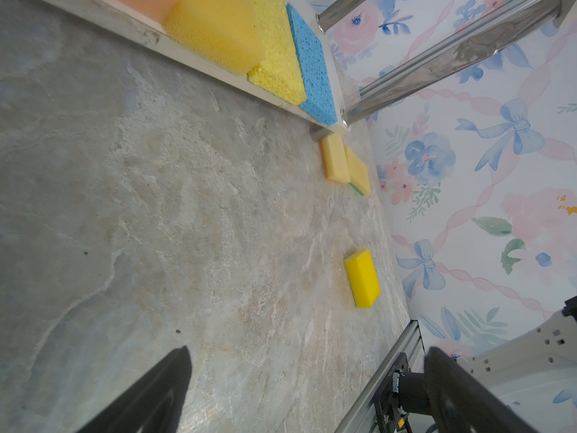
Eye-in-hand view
Prompt: In a depth map from this camera where larger values mean farther, would the bright yellow sponge located at (364, 281) have a smaller value than the pale yellow sponge located at (277, 75)?
Response: no

Prompt: Suppose both were swapped for identical balls at the same spots. Which ball would appear tinier, the bright yellow sponge located at (364, 281) or the pale yellow sponge located at (277, 75)?
Response: the bright yellow sponge

Prompt: Tap the pale yellow sponge located at (277, 75) on its side farthest from the bright yellow sponge located at (364, 281). Does it scoot right or left as the camera sees it?
Response: right

Prompt: From the camera's view, a person staring at the bright yellow sponge located at (364, 281) hears 'look at the pale yellow sponge located at (277, 75)'. Which way do they turn, left or right?
Response: left

